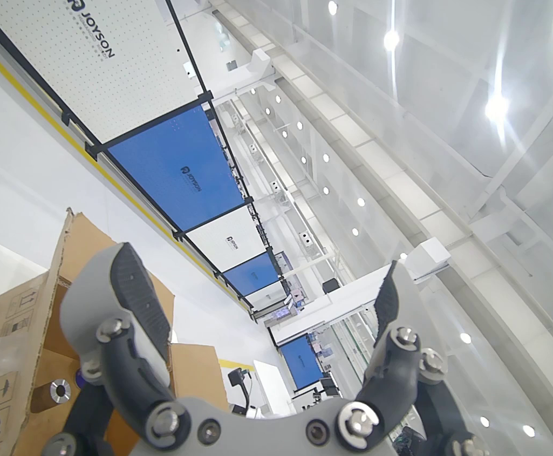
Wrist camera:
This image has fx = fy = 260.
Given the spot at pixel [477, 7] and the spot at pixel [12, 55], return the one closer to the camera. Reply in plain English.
It looks like the spot at pixel [12, 55] is nearer.
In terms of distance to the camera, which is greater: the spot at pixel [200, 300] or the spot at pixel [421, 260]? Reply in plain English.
The spot at pixel [421, 260], I'd say.
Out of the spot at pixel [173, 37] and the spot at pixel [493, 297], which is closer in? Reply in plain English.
The spot at pixel [173, 37] is in front.
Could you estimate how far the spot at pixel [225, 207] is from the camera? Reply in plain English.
Looks like 3.43 m.
